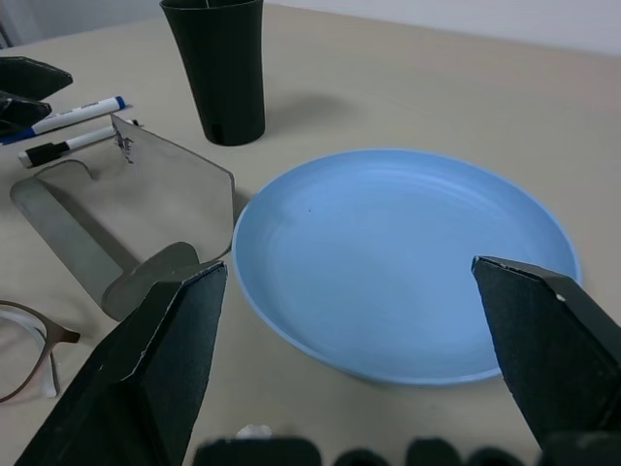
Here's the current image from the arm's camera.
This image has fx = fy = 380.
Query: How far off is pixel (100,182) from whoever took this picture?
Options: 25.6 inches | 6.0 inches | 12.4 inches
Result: 12.4 inches
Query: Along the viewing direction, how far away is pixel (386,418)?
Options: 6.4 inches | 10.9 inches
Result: 6.4 inches
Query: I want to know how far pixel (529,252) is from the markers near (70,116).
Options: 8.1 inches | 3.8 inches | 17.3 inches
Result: 17.3 inches
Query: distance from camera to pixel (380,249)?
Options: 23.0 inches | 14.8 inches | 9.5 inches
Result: 9.5 inches
